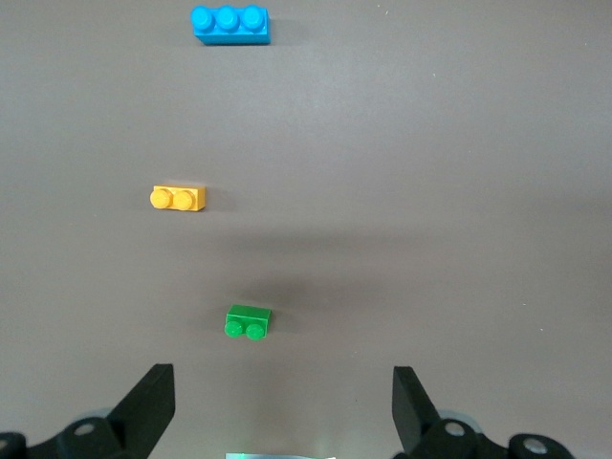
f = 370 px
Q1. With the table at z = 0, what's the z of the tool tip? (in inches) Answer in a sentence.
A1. I'd estimate 15.6 inches.

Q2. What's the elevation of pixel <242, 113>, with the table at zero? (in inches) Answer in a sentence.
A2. Its height is 0.0 inches.

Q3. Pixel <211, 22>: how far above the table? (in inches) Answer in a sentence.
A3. It's 1.8 inches up.

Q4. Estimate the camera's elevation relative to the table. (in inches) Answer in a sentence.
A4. It's 21.4 inches up.

